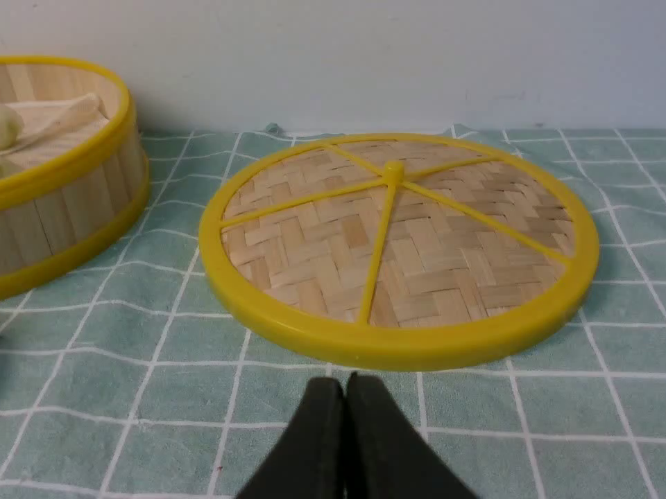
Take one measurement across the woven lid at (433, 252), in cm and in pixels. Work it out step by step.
Real size ≈ 23.9 cm
Edge pixels: (200, 252), (599, 252)
Apparent size = 599 - 200 = 399 px
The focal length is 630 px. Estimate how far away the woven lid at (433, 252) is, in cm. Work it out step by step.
Depth = focal length * real size / apparent size = 630 * 23.9 / 399 = 37.7 cm
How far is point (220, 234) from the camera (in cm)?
40.6
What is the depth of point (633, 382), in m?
0.314
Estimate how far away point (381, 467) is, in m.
0.083
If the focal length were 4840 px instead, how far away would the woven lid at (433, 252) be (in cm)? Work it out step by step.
Depth = focal length * real size / apparent size = 4840 * 23.9 / 399 = 289.9 cm
